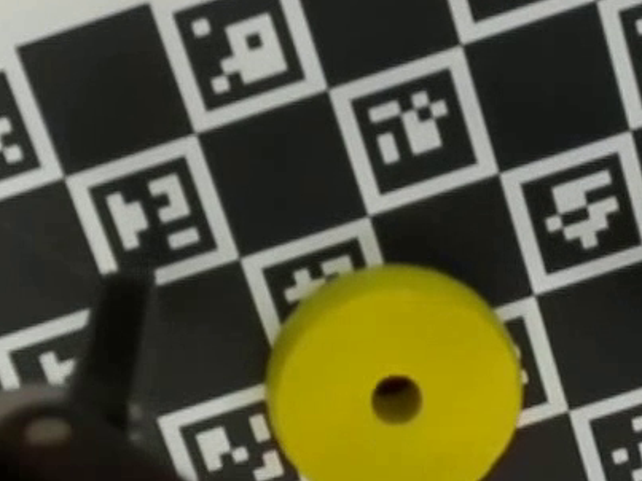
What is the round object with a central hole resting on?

It is resting on a black and white checkered surface printed with square coded patterns.

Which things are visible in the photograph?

The photograph shows a yellow round object with a hole, a checkered board with coded square patterns, and a dark, blurred object at the lower left.

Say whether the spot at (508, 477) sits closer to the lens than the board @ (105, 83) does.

Nope.

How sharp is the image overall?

The image is somewhat soft, and the dark object at the lower left is noticeably blurred.

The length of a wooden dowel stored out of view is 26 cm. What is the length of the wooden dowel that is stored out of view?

26 cm

